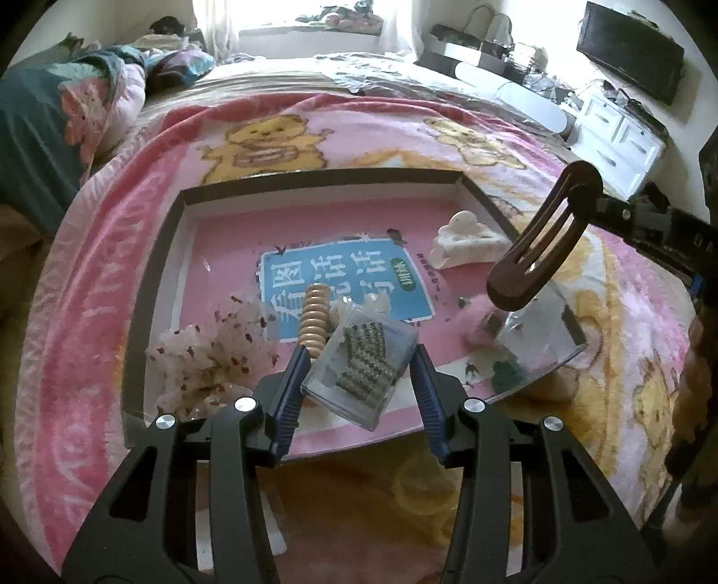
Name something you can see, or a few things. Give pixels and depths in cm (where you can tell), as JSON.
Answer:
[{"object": "shallow dark-rimmed cardboard tray", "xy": [314, 178], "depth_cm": 24.9}, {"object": "pink fluffy hair tie", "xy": [476, 321]}, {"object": "ribbed wooden hair clip", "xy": [314, 317], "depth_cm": 17.0}]

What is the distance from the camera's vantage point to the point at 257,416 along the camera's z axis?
72 millimetres

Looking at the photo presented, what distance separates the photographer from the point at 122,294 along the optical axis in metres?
0.18

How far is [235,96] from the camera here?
0.55 meters

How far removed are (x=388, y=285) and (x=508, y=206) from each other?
235mm

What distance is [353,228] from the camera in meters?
0.25

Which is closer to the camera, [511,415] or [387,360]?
[387,360]

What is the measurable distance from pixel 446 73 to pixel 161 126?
7.975ft

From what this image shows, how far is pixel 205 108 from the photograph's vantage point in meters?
0.39

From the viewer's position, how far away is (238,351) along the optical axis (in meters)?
0.14

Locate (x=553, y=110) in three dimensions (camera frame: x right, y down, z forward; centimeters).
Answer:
(118.5, -107.4, 111.2)

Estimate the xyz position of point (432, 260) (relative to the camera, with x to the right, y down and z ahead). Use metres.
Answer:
(0.063, -0.022, 0.230)

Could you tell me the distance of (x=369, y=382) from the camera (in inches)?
3.93

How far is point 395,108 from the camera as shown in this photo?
1.585 feet

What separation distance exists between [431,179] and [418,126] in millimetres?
251

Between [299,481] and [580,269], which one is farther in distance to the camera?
[580,269]

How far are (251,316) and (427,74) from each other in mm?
1423

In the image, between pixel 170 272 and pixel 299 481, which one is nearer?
pixel 299 481
